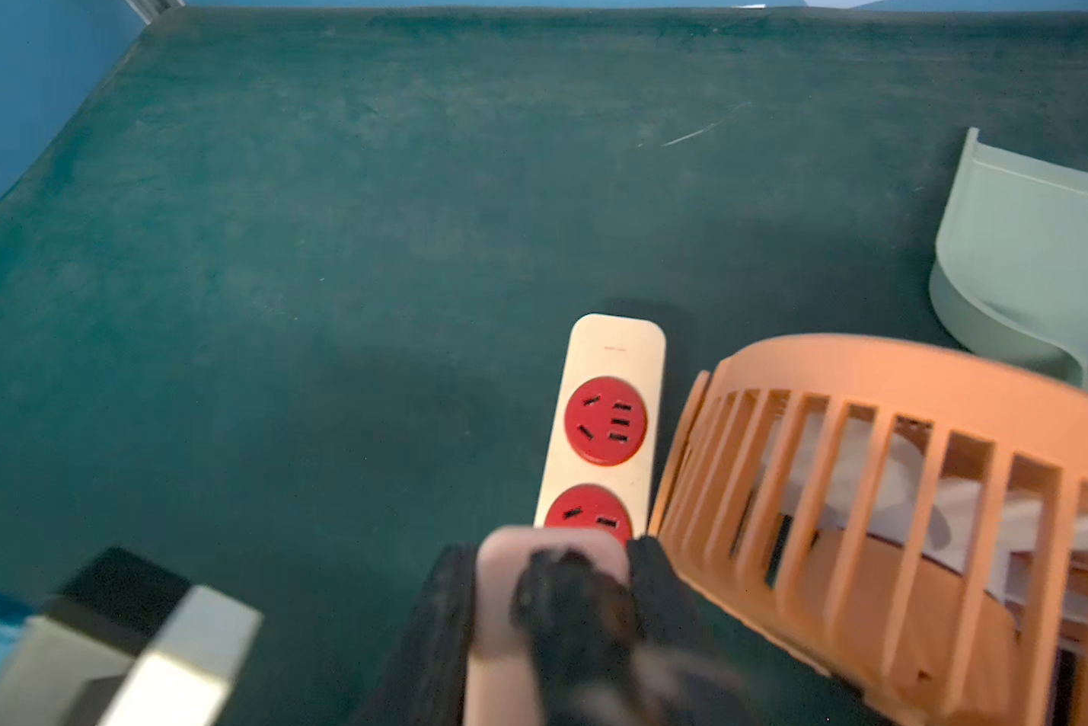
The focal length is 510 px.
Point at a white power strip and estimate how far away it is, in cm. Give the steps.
Position in the image: (615, 347)
Edge pixels: (553, 417), (656, 432)
Span in pixels = sqrt((656 - 553)**2 + (432 - 417)**2) = 104 px
Real span ~ 5.0 cm
Depth = focal length * real span / span in pixels = 510 * 5.0 / 104 = 24.5 cm
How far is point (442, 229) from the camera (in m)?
0.35
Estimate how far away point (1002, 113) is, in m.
0.30
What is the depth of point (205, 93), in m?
0.48
